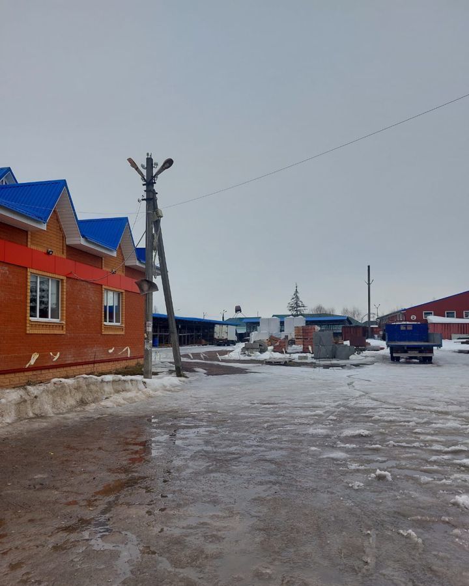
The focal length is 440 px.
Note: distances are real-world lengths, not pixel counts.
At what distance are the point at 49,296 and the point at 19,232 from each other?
2.28 meters

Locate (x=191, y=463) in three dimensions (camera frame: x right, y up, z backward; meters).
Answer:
(-0.57, -2.29, -5.84)

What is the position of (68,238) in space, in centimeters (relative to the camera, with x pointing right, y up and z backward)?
(-543, 178, -1428)

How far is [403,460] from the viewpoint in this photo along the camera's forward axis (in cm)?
587

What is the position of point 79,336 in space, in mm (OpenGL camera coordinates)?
(-5286, -1480, -14891)

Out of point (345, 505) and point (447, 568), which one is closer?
point (447, 568)

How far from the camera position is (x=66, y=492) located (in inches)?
190

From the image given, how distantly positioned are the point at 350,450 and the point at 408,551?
9.75 feet

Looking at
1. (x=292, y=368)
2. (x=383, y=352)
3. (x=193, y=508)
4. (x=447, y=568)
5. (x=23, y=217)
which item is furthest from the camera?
(x=383, y=352)

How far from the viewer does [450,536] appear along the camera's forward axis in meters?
3.65

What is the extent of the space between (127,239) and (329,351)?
14.8 m

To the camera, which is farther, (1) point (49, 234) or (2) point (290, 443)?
(1) point (49, 234)

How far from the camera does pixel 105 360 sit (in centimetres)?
1670

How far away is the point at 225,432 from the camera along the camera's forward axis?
7.84 m

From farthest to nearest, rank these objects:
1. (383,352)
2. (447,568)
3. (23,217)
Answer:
(383,352), (23,217), (447,568)

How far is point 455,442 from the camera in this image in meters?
6.88

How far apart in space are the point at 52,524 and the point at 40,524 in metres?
0.11

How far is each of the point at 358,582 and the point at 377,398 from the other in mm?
9194

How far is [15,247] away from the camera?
11758 millimetres

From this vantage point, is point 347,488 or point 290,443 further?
point 290,443

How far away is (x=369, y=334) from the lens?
180 feet

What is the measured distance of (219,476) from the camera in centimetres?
529

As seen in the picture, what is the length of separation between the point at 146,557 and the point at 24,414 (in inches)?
270
